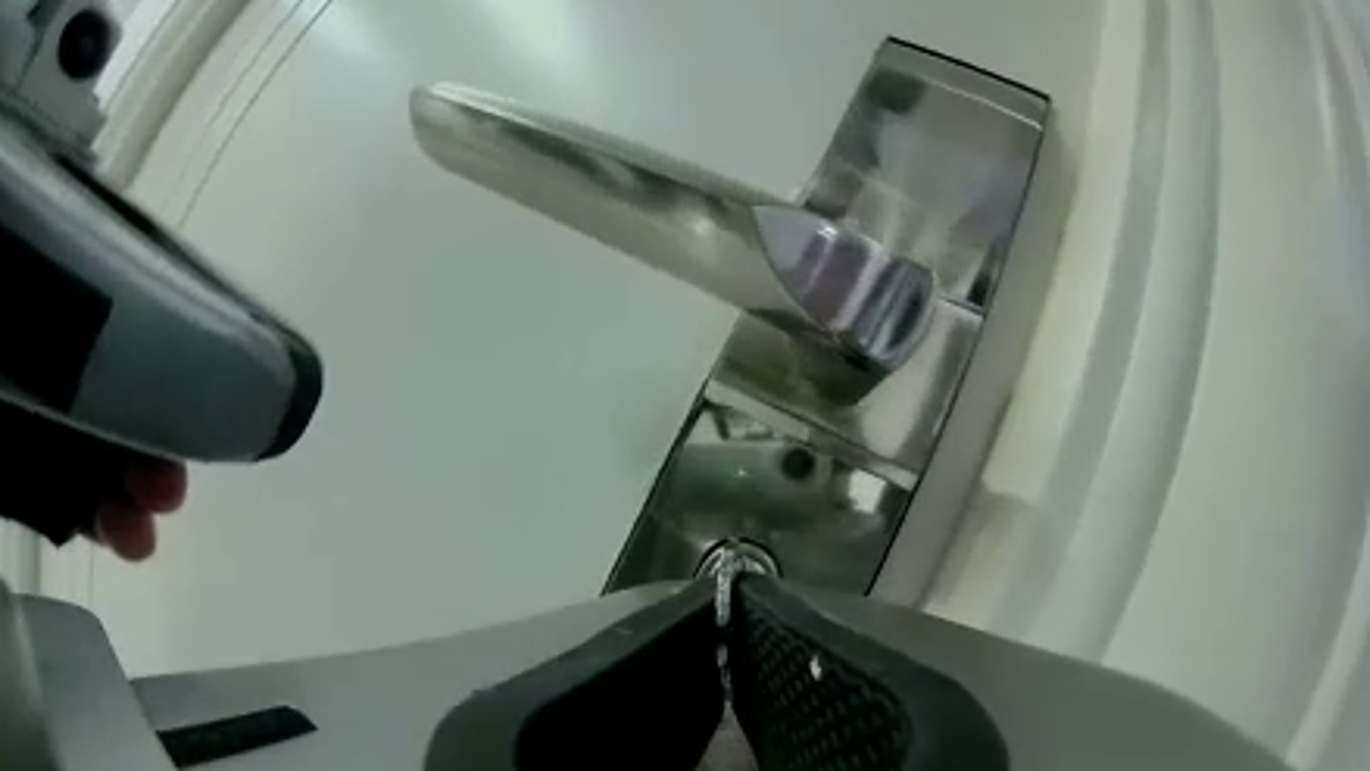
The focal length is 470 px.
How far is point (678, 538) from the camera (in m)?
0.123
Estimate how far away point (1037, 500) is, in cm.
9.2
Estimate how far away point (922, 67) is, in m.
0.153
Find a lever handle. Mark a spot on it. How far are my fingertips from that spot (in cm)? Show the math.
Where the fingertips would meet: at (687, 574), depth ≈ 10.7 cm
Lever handle: at (759, 254), depth ≈ 7.7 cm
Ahead = object depth − fingertip depth = 7.7 − 10.7 = -3.0 cm
Right of the fingertips ≈ 1.4 cm
Down from the fingertips ≈ -6.9 cm
Total distance = √(ahead² + right² + down²) = √((-3.0)² + 1.4² + (-6.9)²) = 7.7 cm
